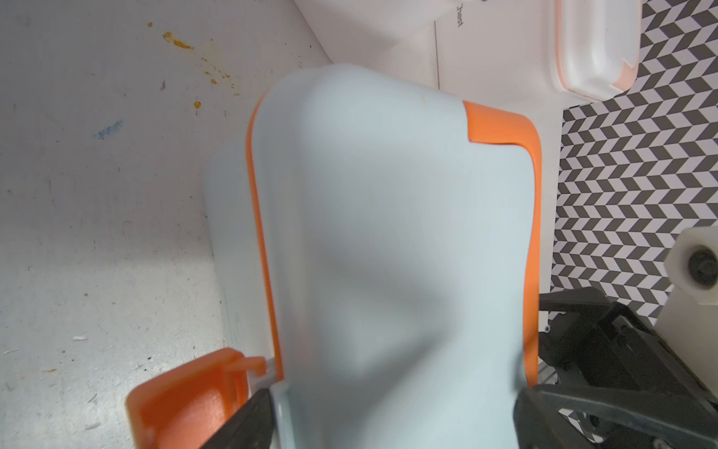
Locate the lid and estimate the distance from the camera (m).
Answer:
[389,228], 0.093 m

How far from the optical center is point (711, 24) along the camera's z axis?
436mm

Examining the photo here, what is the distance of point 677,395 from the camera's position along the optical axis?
0.415ft

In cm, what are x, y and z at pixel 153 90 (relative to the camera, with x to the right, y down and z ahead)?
(-12.5, -7.6, 18.4)

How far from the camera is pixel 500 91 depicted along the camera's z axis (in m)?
0.27

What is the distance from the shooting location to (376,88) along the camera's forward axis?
88 millimetres

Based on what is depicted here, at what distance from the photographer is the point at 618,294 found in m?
0.53

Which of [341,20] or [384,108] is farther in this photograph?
[341,20]

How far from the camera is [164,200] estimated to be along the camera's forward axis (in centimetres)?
18.8

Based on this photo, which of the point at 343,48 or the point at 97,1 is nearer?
the point at 97,1

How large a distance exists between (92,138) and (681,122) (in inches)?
30.66

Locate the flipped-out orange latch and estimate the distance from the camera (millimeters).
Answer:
(178, 408), 91 millimeters

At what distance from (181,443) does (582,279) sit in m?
0.74

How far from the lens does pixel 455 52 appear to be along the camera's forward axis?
303 millimetres

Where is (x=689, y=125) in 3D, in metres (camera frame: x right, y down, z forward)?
(0.570, -0.162, 0.454)

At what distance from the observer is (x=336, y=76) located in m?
0.08

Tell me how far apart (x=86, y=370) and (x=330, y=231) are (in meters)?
0.18

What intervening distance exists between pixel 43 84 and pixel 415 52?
299 millimetres

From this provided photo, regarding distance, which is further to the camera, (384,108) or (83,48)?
(83,48)
